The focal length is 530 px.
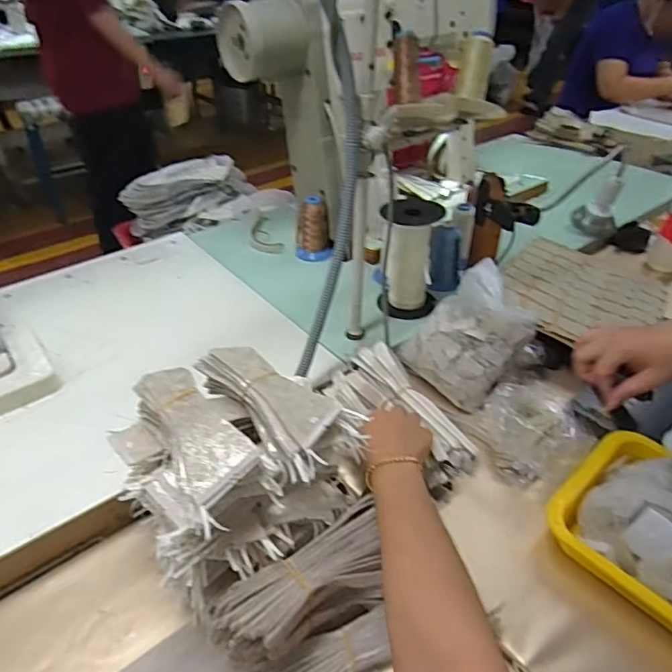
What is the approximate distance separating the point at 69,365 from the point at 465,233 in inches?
25.65

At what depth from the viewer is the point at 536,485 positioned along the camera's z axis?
2.015 feet

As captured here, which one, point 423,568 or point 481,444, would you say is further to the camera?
point 481,444

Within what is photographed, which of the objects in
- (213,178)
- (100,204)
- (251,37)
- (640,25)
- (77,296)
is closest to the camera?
(251,37)

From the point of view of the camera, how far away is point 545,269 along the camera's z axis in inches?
35.39

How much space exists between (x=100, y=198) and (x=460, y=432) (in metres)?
1.894

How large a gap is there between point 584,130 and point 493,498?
47.82 inches

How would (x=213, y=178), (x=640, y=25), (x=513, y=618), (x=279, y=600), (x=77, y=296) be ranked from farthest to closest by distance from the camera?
1. (x=640, y=25)
2. (x=213, y=178)
3. (x=77, y=296)
4. (x=513, y=618)
5. (x=279, y=600)

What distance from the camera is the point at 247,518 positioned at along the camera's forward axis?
471 mm

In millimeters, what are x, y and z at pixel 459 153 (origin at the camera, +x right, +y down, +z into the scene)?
(279, -413, 1194)

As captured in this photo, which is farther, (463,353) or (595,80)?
(595,80)

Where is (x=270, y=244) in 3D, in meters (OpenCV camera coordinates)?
(-0.126, -0.177, 1.020)

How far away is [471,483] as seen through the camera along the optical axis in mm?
631

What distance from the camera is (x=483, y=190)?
817 millimetres

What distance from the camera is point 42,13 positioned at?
1.609 m

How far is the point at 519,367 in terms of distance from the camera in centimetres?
73.0

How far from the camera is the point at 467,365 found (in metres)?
0.695

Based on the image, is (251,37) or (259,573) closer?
(259,573)

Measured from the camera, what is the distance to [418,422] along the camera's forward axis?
61.8 cm

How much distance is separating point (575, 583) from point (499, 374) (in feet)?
0.897

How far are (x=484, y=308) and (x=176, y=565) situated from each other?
1.562 feet

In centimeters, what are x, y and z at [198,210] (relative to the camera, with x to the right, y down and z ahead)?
(-35.7, -32.6, 136.9)

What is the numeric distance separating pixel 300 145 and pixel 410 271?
0.331m
